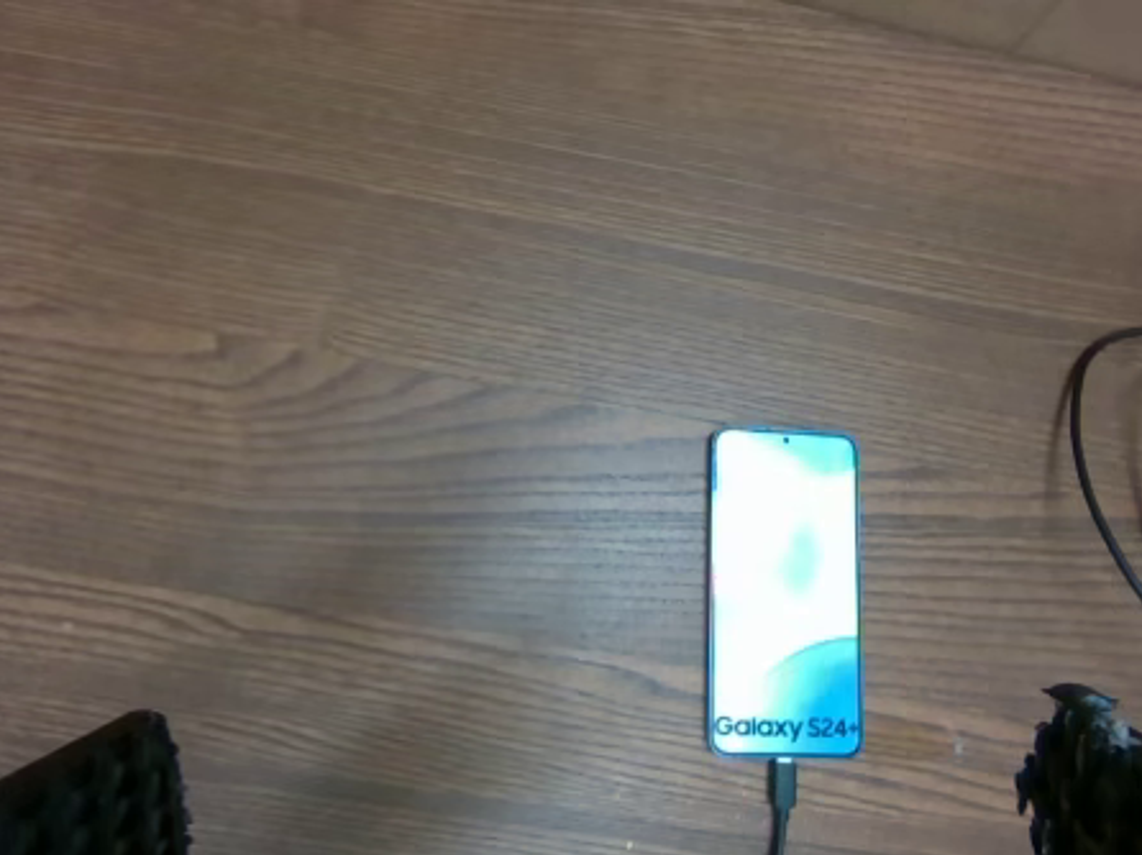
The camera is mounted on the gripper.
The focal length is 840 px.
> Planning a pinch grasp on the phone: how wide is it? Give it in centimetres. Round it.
~7 cm
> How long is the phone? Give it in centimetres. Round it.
~16 cm
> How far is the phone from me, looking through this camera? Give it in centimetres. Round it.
~40 cm
